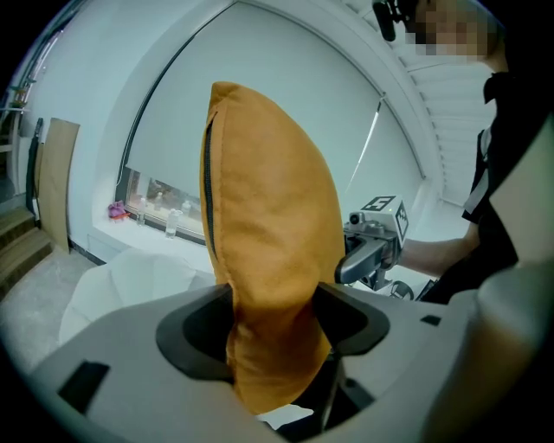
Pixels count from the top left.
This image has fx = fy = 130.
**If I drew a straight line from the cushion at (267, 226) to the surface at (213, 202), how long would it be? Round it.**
Approximately 3 cm.

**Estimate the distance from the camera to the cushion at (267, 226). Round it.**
Approximately 7 cm.

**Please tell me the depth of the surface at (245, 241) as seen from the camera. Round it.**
Approximately 6 cm.

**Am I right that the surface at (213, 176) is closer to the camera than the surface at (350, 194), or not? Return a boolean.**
True

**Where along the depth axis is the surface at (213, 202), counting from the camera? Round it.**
Approximately 6 cm.

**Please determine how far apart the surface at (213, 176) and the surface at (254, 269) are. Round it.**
Approximately 5 cm.

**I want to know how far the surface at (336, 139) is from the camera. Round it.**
Approximately 91 cm.

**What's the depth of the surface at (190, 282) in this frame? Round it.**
Approximately 64 cm.

